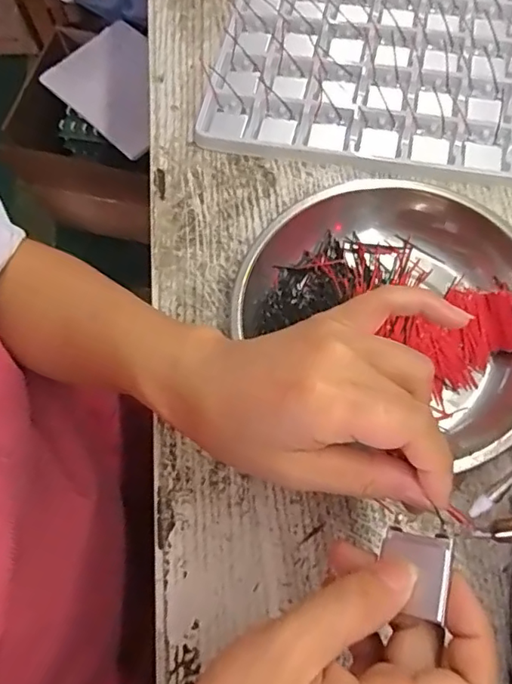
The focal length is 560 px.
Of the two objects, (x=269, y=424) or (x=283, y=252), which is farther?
(x=283, y=252)

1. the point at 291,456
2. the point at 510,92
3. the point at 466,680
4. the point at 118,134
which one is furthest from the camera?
the point at 118,134

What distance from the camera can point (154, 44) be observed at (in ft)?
1.517

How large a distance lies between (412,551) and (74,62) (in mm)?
952

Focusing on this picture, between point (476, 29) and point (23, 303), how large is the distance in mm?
405

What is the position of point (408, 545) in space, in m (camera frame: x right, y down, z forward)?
(0.061, 0.081, 0.223)

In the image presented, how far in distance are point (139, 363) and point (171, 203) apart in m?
0.170

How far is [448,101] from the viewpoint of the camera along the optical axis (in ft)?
1.330

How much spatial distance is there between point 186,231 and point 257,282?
7.1 centimetres

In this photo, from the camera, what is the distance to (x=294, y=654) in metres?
0.195

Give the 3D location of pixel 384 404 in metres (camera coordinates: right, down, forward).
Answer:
(0.048, 0.023, 0.205)

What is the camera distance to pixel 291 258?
363 millimetres

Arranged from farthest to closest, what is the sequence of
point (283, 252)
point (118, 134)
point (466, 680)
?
1. point (118, 134)
2. point (283, 252)
3. point (466, 680)

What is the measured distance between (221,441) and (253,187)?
0.228 m

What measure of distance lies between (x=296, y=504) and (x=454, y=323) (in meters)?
0.140

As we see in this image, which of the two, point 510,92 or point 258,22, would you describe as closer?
point 510,92

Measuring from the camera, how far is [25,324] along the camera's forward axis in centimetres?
33.2

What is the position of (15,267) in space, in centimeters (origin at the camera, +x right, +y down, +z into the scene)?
(-14.3, -4.4, 33.8)

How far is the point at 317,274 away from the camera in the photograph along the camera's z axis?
365 mm

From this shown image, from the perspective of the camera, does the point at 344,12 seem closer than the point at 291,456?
No

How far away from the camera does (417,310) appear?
0.795 ft

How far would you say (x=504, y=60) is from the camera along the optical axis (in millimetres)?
421

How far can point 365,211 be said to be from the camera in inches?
13.85
